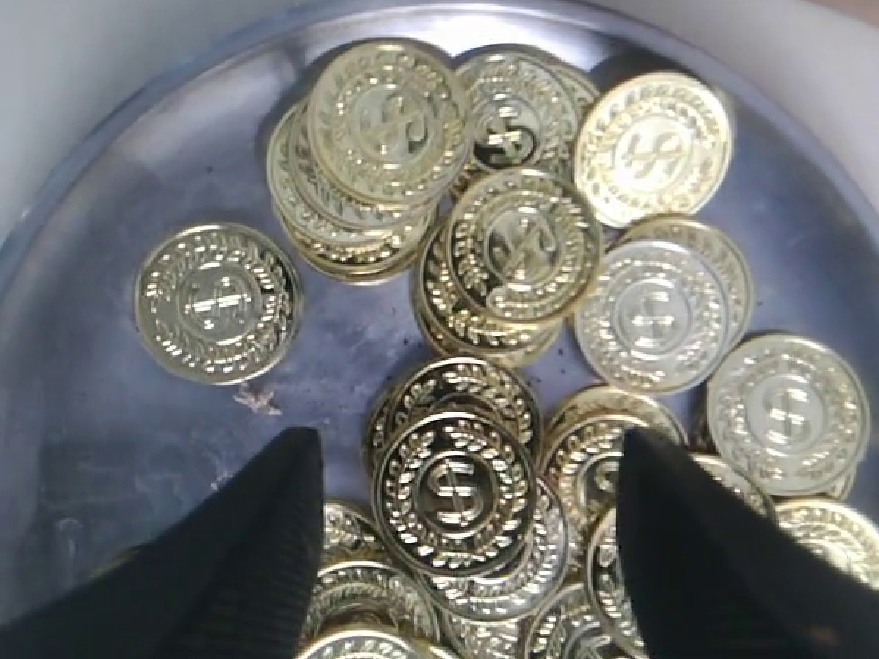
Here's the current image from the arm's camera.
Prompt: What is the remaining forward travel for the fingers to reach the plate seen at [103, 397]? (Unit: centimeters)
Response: 3.4 centimeters

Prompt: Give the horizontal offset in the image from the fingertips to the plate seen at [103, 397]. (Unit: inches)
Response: 3.0 inches left

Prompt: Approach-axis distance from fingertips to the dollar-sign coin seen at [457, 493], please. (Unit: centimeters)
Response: 2.6 centimeters

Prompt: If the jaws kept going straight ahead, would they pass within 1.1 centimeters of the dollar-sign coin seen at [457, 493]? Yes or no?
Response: no

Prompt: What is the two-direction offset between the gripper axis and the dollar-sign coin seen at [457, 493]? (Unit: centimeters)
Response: 0.3 centimeters left / 2.2 centimeters down

